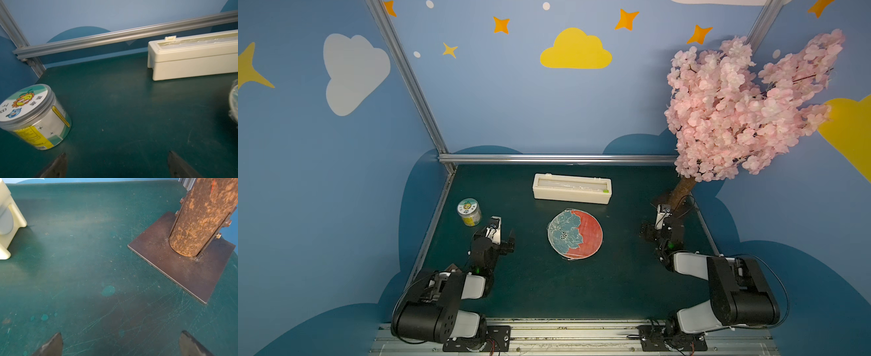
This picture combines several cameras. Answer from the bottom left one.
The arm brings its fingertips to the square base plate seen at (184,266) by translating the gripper 11cm to the right, 0cm up and 13cm forward.
